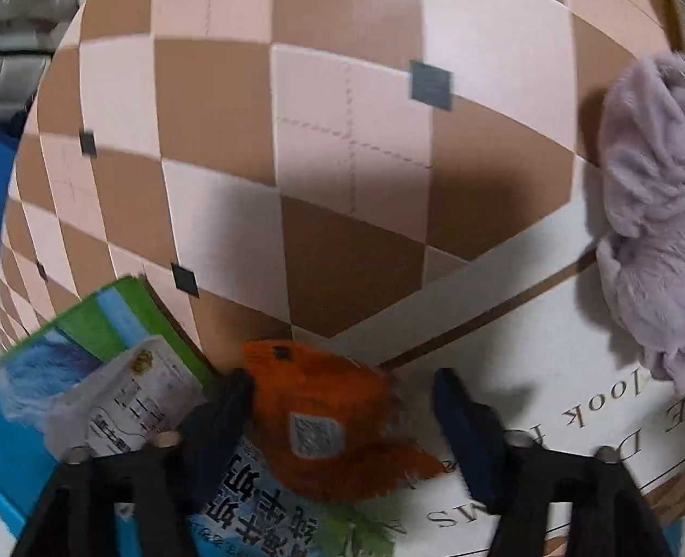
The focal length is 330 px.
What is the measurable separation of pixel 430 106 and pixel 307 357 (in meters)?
0.09

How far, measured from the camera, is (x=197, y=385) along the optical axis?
0.12 metres

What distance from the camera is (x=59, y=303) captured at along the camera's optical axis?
13.9 centimetres

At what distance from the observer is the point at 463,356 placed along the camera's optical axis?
10.1 centimetres

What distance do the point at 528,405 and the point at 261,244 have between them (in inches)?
4.42

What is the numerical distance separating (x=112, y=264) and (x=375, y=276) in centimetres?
11.0

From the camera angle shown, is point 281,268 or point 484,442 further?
point 281,268

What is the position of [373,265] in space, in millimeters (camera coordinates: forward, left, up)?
(95, -9, 4)

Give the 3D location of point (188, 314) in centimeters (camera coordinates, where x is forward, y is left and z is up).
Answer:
(11.7, 5.9, -1.4)

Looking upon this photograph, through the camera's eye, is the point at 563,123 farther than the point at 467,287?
No

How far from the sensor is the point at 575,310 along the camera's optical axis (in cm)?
8.7

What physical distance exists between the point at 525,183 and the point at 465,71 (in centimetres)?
3.4

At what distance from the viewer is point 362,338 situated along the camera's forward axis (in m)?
0.11

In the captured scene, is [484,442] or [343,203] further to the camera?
[343,203]

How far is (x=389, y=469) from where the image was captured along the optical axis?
0.11 m

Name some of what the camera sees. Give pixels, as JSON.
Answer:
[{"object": "green-and-blue printed book", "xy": [253, 529]}, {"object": "small white printed packet", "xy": [134, 399]}]

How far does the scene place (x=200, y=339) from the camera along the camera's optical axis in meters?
0.12

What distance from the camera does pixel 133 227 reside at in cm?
10.7
